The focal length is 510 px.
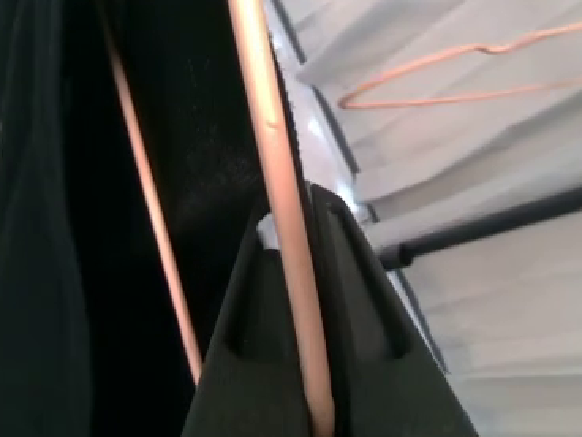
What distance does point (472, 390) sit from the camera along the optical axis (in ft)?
4.892

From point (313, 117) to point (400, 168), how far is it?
0.321m

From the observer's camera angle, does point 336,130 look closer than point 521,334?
No

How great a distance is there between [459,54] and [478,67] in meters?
0.060

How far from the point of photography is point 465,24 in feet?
4.078

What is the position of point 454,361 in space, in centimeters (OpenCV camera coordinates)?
(47.7, 42.0, 154.3)

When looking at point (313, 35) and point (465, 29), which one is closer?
point (465, 29)

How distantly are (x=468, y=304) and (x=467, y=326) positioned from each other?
73 mm

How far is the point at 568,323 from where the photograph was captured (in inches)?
48.51

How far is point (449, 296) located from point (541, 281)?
0.948ft

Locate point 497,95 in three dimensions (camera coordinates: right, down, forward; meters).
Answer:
(0.478, -0.286, 1.226)

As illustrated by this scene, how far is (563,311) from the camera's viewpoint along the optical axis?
123.4 cm

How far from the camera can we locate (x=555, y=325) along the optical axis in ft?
4.130

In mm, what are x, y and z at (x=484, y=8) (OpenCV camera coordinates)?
(440, -479, 1197)

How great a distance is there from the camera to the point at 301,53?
1.610 m

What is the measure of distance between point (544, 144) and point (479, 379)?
680mm

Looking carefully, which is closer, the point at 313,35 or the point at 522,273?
the point at 522,273

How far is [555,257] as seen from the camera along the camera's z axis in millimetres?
1214

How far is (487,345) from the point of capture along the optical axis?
1444 mm

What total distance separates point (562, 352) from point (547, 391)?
12.1cm

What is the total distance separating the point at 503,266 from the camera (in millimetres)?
1327
